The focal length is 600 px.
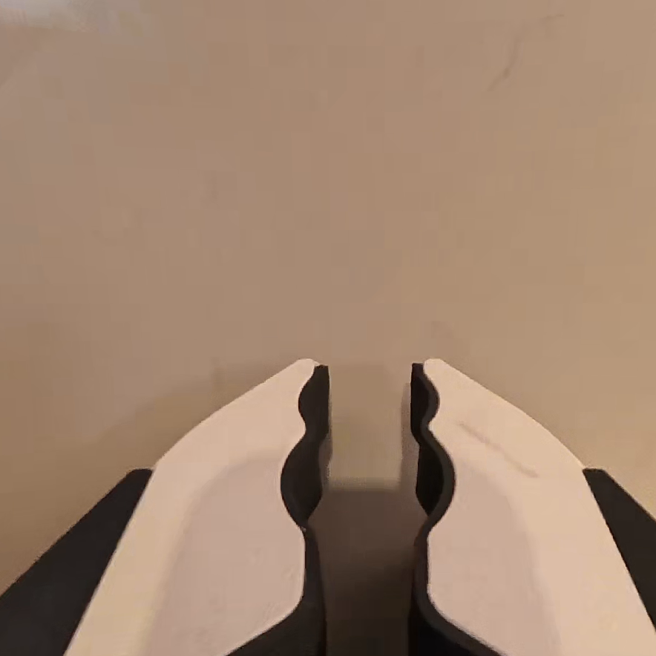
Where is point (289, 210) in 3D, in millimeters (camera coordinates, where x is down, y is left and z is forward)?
(-35, 10, 193)

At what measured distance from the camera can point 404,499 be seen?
148 millimetres

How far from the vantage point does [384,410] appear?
15.9 cm

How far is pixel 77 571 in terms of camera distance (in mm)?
77

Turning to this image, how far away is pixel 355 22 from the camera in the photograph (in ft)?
0.707

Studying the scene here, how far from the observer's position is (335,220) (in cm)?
18.7

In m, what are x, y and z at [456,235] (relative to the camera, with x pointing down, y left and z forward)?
(-0.025, -0.038, 0.174)

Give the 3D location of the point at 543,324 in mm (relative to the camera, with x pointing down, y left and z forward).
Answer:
(0, -58, 157)

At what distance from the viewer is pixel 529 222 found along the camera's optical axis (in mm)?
170

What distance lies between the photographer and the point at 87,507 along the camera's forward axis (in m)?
0.171

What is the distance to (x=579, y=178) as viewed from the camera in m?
0.171

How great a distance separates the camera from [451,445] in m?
0.096
